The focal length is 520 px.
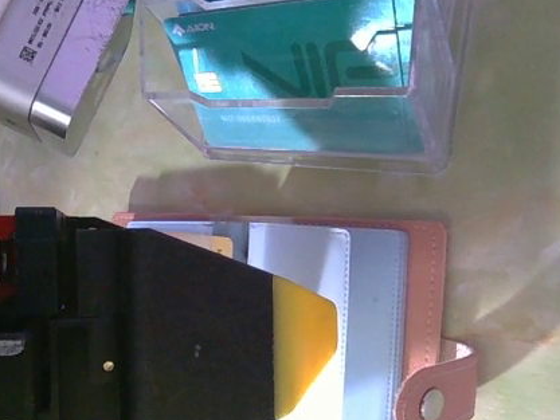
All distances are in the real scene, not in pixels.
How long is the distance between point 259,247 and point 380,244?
0.159 ft

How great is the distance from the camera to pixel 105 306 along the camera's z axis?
0.381ft

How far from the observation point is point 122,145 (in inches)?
10.46

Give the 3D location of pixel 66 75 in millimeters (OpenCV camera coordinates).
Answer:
(-52, -33, 125)

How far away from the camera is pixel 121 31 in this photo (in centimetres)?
13.7

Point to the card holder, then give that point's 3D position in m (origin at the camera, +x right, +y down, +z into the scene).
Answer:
(372, 321), at (0.033, 0.040, 0.187)

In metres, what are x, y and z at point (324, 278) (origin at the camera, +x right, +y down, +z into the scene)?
(0.016, 0.026, 0.196)

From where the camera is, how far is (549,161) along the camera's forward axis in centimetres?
17.4

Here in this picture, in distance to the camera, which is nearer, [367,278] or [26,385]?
[26,385]

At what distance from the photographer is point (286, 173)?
21.9cm

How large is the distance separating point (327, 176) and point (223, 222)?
0.158 feet

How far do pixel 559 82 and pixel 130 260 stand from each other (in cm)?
14.4

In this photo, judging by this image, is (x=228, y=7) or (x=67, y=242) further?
(x=228, y=7)

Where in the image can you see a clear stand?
(435, 133)

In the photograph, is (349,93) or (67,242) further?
(349,93)

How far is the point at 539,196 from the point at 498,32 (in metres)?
0.056

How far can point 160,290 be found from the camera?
4.56 inches

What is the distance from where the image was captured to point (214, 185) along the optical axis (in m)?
0.237

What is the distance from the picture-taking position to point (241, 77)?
197 millimetres
